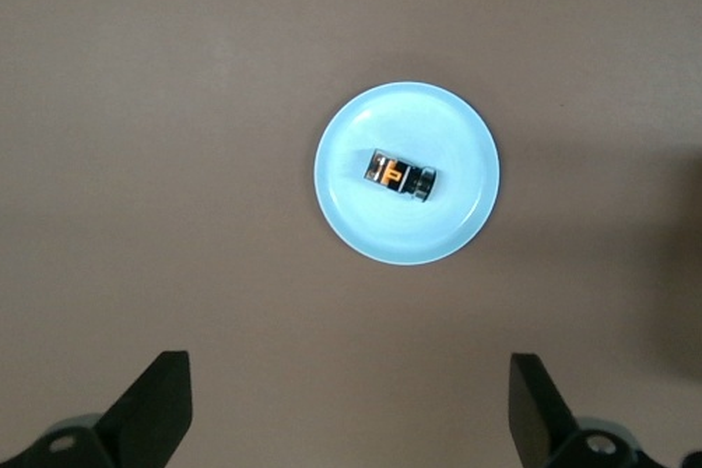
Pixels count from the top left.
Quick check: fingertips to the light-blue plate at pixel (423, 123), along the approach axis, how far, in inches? roughly 15.5 in
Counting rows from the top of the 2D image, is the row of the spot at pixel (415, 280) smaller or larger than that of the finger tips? smaller
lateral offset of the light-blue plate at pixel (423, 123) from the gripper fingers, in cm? right by 4.8 cm
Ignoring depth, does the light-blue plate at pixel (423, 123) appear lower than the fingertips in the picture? no
